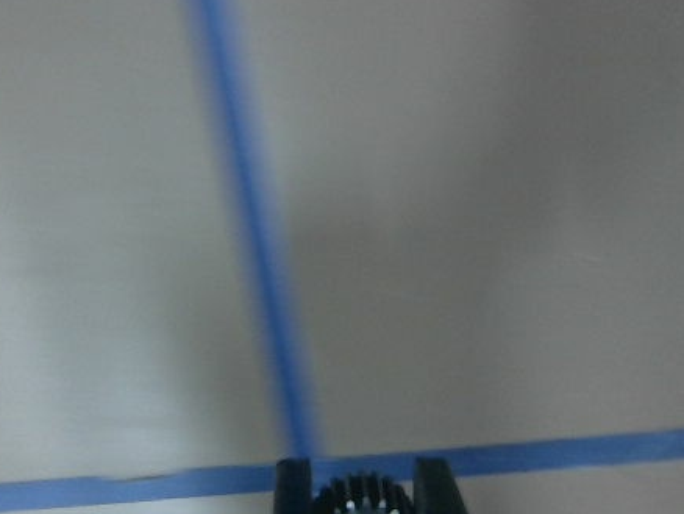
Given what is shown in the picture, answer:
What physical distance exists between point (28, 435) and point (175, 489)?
0.049 m

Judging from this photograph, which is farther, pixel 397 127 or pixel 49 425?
pixel 49 425

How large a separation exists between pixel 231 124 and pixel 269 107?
12 mm

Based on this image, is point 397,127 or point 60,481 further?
point 60,481

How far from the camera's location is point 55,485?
0.228 meters

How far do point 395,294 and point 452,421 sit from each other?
44 millimetres

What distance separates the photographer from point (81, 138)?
20.0 cm

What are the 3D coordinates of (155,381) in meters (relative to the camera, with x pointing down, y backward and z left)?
(0.038, -0.219, 0.057)

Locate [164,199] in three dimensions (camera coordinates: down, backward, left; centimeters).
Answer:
(-1.7, -20.5, 5.1)

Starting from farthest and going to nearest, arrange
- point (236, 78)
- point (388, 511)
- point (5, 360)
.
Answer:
point (5, 360), point (236, 78), point (388, 511)

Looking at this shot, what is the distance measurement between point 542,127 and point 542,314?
0.054 metres

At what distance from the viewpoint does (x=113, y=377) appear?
0.219 m

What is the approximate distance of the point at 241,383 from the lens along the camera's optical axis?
0.720 feet

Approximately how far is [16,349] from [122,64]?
92 millimetres

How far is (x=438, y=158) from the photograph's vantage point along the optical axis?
0.664 feet

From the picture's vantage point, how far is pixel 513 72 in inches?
7.75

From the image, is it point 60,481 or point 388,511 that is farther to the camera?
point 60,481

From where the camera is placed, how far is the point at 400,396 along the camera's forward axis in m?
0.221

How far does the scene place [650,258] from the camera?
210 millimetres

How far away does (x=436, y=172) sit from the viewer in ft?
0.668

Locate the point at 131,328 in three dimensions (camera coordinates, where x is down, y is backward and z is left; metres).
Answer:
(0.022, -0.215, 0.063)

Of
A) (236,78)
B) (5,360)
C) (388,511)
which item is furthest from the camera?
(5,360)

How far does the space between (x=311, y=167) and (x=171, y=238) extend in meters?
0.046
